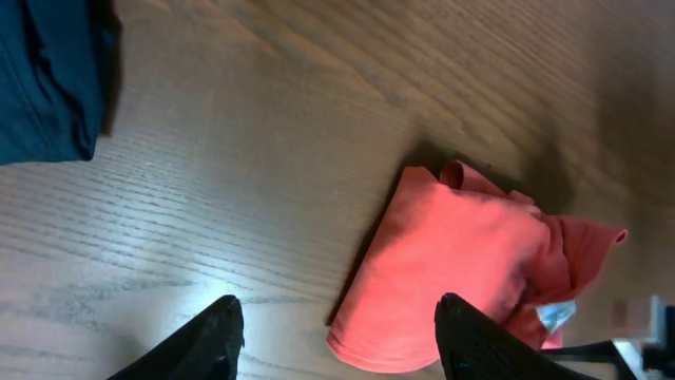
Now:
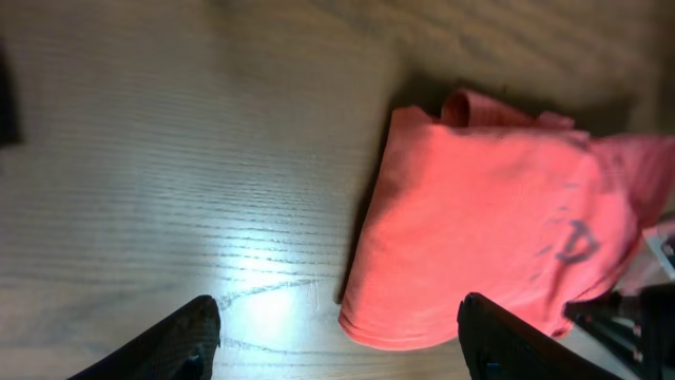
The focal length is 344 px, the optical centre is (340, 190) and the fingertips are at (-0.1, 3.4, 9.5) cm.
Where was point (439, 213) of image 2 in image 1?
[430, 254]
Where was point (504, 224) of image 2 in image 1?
[478, 271]
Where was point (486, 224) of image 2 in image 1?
[465, 269]
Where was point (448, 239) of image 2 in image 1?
[434, 277]
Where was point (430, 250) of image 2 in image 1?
[419, 284]
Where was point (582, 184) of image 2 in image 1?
[538, 248]
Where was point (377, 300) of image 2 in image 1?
[367, 322]
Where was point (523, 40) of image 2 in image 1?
[507, 133]
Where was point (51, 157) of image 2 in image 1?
[127, 152]
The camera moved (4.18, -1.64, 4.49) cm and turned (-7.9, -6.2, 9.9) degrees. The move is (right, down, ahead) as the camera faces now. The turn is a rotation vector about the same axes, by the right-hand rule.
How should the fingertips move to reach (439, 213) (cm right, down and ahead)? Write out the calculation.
In image 1: (430, 254)
Lens distortion: small
Without the rotation = (430, 254) rotated by (7.9, 6.2, -9.9) degrees = (475, 188)
Parallax in x = 475 - 439 = 36 px
Pixels from centre = 475 - 340 = 135 px
Depth = (focal length × move right - pixels from centre × move ahead) / parallax = (344 × 4.18 - 135 × 4.49) / 36 = (1437.92 - 606.15) / 36 = 831.77 / 36 = 23.1 cm
Right of the camera = (x - centre x) × depth / focal length = (439 - 340) × 23.1 / 344 = 6.6 cm
Down from the camera = (y - centre y) × depth / focal length = (213 - 190) × 23.1 / 344 = 1.5 cm
Offset = (right, down, depth) - fingertips = (6.6, 1.5, 23.1) - (-0.1, 3.4, 9.5) = (6.7, -1.9, 13.6) cm
Between the fingers? no
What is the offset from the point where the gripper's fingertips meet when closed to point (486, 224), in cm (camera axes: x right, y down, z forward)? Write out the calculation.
In image 1: (465, 269)
Lens distortion: small
Without the rotation = (465, 269) rotated by (7.9, 6.2, -9.9) degrees = (514, 197)
Parallax in x = 514 - 486 = 28 px
Pixels from centre = 514 - 340 = 174 px
Depth = (focal length × move right - pixels from centre × move ahead) / parallax = (344 × 4.18 - 174 × 4.49) / 28 = (1437.92 - 781.26) / 28 = 656.66 / 28 = 23.5 cm
Right of the camera = (x - centre x) × depth / focal length = (486 - 340) × 23.5 / 344 = 10.0 cm
Down from the camera = (y - centre y) × depth / focal length = (224 - 190) × 23.5 / 344 = 2.3 cm
Offset = (right, down, depth) - fingertips = (10.0, 2.3, 23.5) - (-0.1, 3.4, 9.5) = (10.1, -1.1, 14.0) cm
Between the fingers? no
